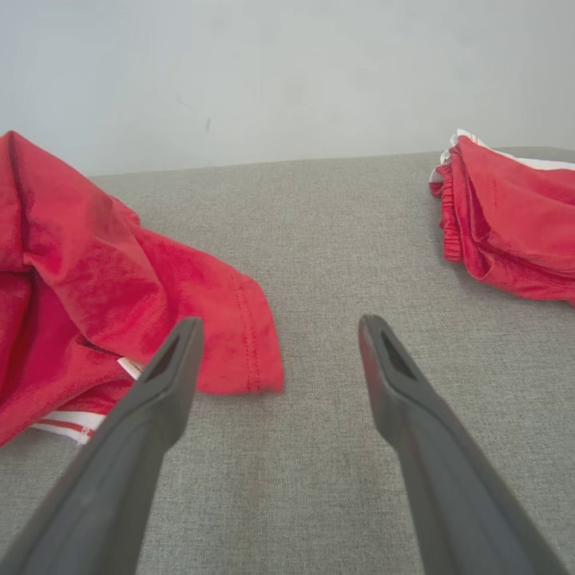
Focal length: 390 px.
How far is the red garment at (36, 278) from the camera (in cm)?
19.4
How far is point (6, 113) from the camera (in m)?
0.552
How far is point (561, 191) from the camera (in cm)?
28.2
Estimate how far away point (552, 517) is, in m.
0.169
